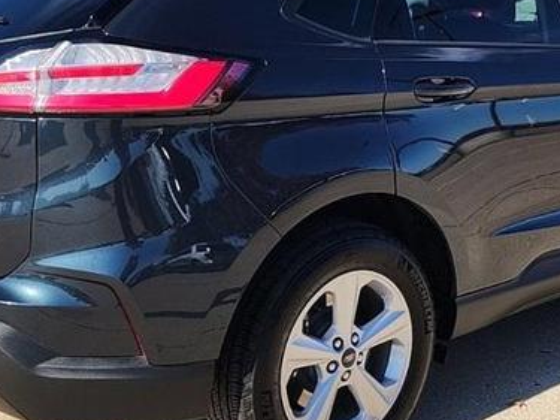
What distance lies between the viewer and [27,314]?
7.51ft

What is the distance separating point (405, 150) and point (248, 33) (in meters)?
0.59

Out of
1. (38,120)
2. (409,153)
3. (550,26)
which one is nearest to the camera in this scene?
(38,120)

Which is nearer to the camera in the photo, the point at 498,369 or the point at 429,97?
the point at 429,97

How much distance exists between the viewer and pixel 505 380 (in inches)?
134

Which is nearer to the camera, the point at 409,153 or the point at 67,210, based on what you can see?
the point at 67,210

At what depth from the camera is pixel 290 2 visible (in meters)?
2.52

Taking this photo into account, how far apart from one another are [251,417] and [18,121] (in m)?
0.98

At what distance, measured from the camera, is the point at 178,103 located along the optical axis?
7.37 ft

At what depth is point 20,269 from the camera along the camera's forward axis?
2.32 m

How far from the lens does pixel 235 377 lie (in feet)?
8.22

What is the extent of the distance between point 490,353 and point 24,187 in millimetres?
2105

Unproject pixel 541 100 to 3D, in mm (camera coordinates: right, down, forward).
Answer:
(889, -371, 3068)

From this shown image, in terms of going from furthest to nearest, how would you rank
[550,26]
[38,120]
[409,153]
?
1. [550,26]
2. [409,153]
3. [38,120]

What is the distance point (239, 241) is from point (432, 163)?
719 millimetres

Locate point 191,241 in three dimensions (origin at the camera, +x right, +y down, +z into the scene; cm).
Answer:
(-21, 7, 230)

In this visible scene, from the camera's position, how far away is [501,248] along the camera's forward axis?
3.03 metres

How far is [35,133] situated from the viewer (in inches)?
88.2

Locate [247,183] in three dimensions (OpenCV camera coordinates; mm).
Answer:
(-81, -70, 2350)

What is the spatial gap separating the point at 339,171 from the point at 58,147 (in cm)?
74

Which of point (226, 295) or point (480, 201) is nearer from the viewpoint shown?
point (226, 295)

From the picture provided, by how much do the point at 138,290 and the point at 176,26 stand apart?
0.66 meters

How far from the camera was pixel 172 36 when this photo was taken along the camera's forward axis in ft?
7.49
